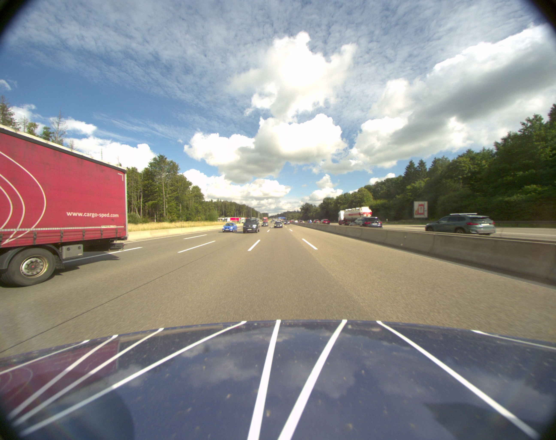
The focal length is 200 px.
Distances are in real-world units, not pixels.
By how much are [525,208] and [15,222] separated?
4671cm

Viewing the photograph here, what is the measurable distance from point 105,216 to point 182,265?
10.8 ft

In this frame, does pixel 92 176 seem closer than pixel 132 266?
Yes

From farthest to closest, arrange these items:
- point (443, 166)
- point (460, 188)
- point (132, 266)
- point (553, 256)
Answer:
point (443, 166) > point (460, 188) > point (132, 266) > point (553, 256)

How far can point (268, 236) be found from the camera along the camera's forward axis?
1989cm

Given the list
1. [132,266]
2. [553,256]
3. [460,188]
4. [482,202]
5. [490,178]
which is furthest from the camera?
[460,188]

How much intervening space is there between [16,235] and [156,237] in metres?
18.5

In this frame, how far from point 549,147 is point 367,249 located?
144 ft

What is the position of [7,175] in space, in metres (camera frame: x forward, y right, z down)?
(4.67, -6.50, -1.12)

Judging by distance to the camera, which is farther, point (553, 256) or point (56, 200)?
point (56, 200)

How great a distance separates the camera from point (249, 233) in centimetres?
2645

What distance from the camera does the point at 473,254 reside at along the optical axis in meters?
6.32

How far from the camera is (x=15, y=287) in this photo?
558cm

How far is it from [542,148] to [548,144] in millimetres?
2141

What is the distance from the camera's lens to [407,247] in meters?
9.46

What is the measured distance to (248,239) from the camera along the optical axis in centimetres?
1802

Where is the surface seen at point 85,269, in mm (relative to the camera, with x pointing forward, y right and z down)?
(7582, -7515, 1825)

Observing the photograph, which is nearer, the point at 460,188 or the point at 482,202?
the point at 482,202

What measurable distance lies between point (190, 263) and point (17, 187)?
16.5 feet

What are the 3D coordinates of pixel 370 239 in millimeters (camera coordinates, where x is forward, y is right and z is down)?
(13289, 6208, 1159)

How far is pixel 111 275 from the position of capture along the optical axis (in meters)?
6.67

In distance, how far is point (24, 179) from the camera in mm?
4974

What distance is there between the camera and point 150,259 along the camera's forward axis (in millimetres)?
9264
